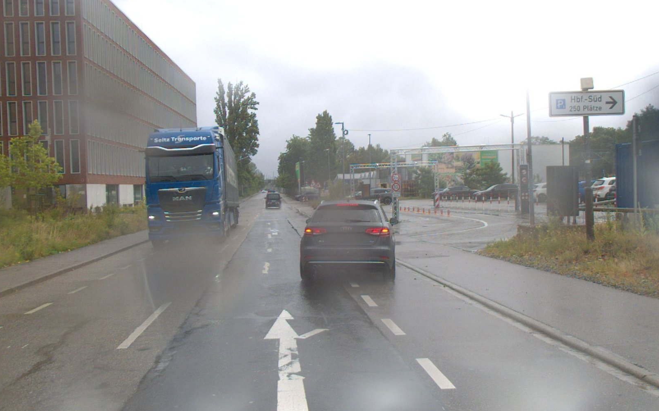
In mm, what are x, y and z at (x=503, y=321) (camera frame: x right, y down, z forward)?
(2069, 1315, 7875)

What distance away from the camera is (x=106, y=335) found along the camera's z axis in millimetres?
7709

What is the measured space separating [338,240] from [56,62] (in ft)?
183

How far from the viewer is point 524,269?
12.4m

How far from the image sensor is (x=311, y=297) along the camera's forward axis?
1133cm

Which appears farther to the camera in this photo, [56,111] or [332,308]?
[56,111]

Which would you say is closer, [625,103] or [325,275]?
[325,275]

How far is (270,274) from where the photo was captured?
1123 cm

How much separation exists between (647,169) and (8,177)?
34.6 m

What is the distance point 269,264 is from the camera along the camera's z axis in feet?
37.4

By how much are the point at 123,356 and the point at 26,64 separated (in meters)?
60.6

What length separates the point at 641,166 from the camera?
16776mm

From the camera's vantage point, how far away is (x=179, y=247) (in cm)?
2213

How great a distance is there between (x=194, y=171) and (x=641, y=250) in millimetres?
14746

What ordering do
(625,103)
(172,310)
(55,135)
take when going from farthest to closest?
1. (55,135)
2. (625,103)
3. (172,310)

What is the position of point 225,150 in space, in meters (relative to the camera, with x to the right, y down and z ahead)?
(-3.98, -2.02, 25.27)

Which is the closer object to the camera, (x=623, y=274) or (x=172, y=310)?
(x=172, y=310)

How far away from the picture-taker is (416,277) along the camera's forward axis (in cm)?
1255

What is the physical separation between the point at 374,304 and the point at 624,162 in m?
11.3

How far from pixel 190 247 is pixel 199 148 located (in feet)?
10.7

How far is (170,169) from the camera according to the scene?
77.3 feet

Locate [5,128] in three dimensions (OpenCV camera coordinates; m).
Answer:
(-29.11, -6.65, 59.53)

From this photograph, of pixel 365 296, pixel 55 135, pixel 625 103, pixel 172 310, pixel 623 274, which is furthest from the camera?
pixel 55 135
